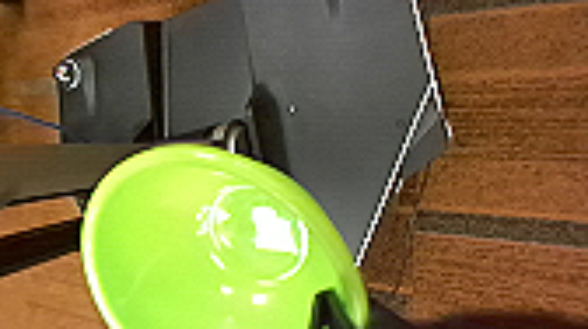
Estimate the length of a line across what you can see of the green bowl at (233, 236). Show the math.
Physical size ≈ 10.2 cm
Opposite edges: (82, 236), (337, 236)
Apparent size = 337 - 82 = 255 px
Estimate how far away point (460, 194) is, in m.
0.642
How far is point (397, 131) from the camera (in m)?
0.379
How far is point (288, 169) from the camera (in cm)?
42.9
